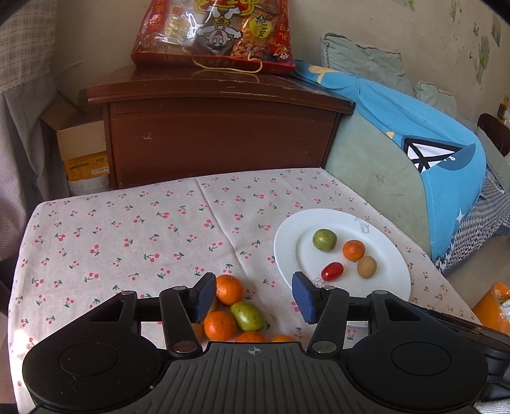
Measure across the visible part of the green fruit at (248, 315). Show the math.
Actual span ≈ 2.4 cm
Edges: (236, 323), (259, 310)
Apparent span = √((259 - 236)² + (323 - 310)²) = 26 px
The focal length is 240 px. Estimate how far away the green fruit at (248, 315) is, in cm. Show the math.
Depth = focal length × actual span / apparent span = 240 × 2.4 / 26 = 22.2 cm
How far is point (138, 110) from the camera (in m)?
0.30
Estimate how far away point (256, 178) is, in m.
0.42
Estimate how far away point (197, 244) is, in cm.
28.6
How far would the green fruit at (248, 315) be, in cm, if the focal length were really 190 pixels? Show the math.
Depth = focal length × actual span / apparent span = 190 × 2.4 / 26 = 17.5 cm
